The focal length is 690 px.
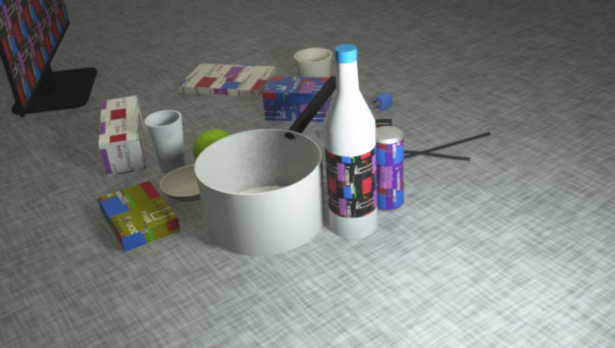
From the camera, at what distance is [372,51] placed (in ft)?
5.652

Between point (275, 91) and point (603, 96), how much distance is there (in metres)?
0.675

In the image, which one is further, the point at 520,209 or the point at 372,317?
the point at 520,209

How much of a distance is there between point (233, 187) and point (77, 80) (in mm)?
687

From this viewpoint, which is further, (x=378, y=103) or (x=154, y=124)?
(x=378, y=103)

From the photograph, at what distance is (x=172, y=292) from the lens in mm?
1005

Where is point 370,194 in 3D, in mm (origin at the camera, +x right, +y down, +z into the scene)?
(95, 31, 1050)

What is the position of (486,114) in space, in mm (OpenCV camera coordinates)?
(363, -121, 1400)

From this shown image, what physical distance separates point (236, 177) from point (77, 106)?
1.851ft

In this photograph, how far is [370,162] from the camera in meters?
1.024

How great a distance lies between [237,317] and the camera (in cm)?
95.1

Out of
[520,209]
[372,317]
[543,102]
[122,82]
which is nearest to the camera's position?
[372,317]

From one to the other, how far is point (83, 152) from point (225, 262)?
49.5 cm

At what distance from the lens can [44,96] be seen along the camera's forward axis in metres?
1.613

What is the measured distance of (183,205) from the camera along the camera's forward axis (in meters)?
1.197

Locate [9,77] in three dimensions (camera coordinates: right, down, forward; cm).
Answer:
(-57.3, -18.6, 133.4)

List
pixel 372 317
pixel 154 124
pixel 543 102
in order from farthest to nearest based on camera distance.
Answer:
pixel 543 102, pixel 154 124, pixel 372 317

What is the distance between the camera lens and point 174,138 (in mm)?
1252

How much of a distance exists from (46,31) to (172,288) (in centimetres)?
88.2

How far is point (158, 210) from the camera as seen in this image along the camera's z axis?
3.734ft

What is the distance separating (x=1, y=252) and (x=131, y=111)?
0.386 metres

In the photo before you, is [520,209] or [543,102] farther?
[543,102]

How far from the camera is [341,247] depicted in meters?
1.066
